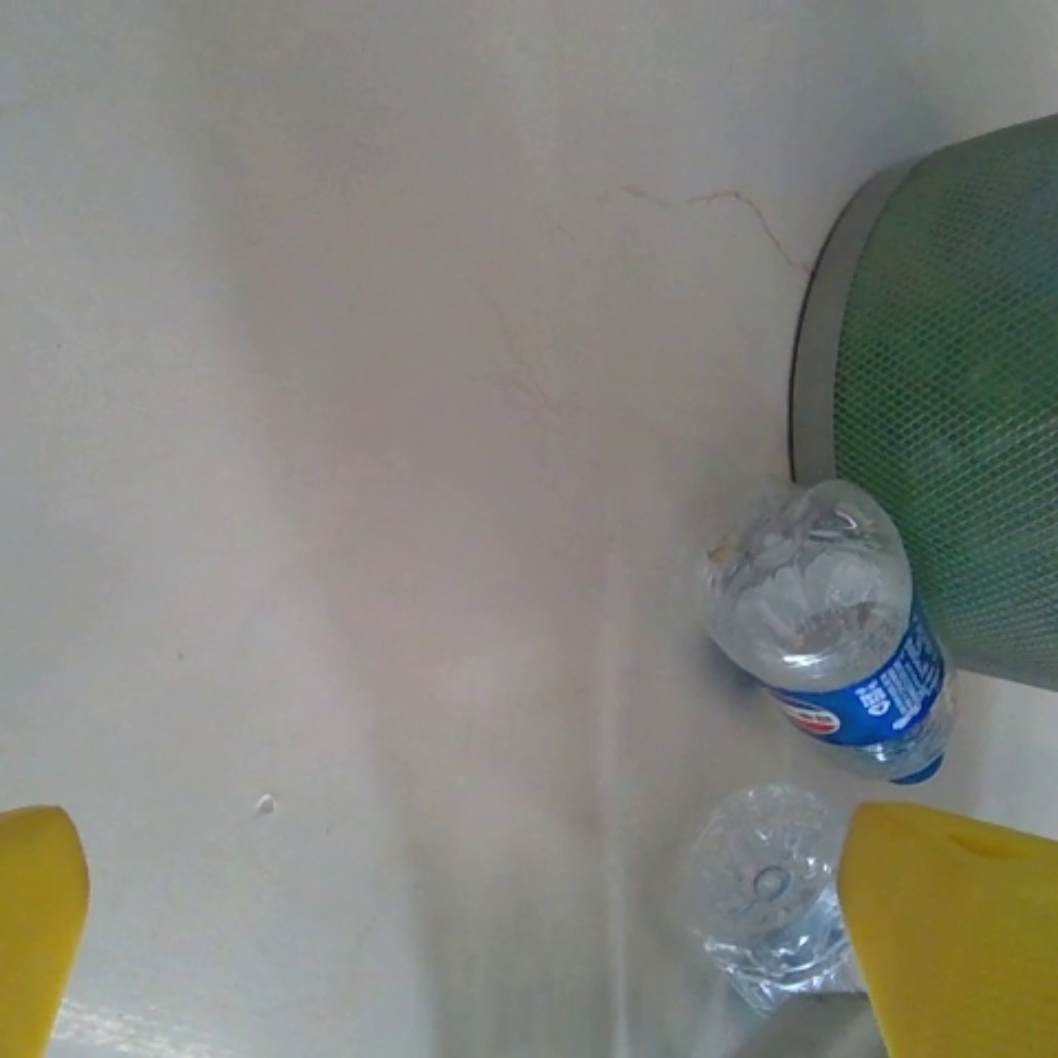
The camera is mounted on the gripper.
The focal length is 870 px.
- object width the blue-labelled bottle (cm): 5.5
